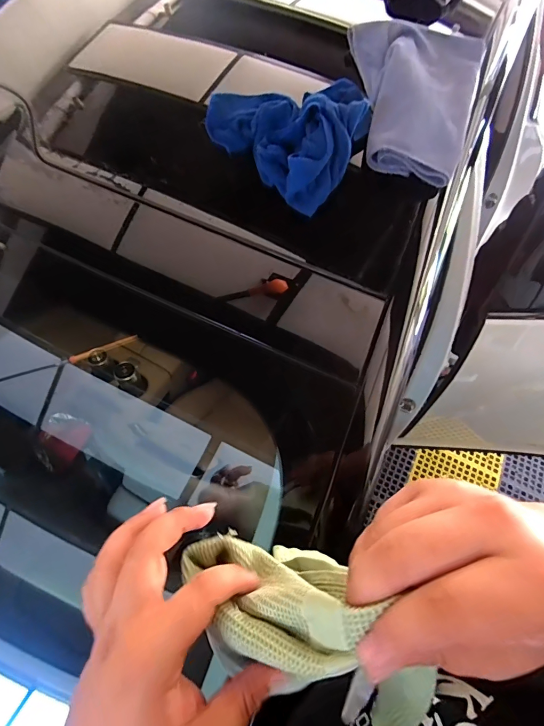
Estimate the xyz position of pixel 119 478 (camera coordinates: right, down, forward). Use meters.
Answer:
(-0.333, 0.251, 0.819)

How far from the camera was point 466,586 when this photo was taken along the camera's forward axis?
141mm

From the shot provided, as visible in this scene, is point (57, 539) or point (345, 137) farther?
point (57, 539)

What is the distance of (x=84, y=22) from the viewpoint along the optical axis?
76.30 inches

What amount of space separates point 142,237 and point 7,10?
5.767 feet

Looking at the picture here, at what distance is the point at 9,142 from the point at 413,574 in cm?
71.8

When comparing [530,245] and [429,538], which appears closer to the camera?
[429,538]

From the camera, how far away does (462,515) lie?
157 millimetres

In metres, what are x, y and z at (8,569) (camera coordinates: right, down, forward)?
(-0.967, 0.758, 1.373)

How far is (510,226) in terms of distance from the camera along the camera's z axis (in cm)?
148.2

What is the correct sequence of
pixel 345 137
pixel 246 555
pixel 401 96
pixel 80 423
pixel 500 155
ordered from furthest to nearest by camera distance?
pixel 500 155 → pixel 80 423 → pixel 401 96 → pixel 345 137 → pixel 246 555

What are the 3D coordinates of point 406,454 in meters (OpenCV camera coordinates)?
(0.725, 0.489, 2.016)

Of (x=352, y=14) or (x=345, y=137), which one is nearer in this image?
(x=345, y=137)

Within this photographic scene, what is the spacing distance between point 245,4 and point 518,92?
1.397 metres

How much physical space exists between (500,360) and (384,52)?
54.84 inches

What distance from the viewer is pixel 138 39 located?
1753mm

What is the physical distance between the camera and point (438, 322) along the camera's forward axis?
101.9cm

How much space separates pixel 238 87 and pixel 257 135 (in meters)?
1.527

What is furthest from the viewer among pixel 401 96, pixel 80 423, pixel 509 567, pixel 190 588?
pixel 80 423

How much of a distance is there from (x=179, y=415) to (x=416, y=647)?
4.364 feet

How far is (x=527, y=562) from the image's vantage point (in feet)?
0.459

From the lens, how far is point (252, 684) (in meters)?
0.204

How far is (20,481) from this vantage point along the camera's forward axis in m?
1.476
